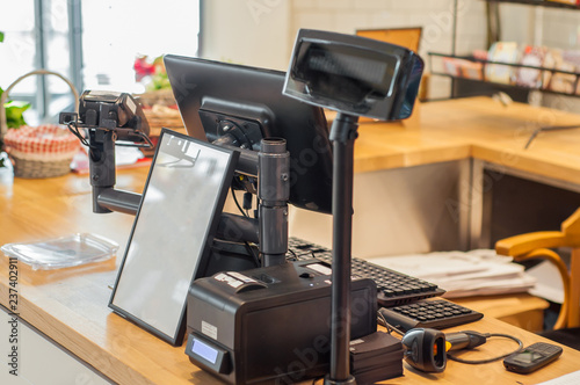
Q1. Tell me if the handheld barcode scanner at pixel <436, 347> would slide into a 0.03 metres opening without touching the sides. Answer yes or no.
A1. No

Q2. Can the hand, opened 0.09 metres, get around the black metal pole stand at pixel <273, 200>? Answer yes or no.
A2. Yes

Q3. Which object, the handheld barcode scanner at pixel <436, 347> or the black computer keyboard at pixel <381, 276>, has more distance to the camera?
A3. black computer keyboard

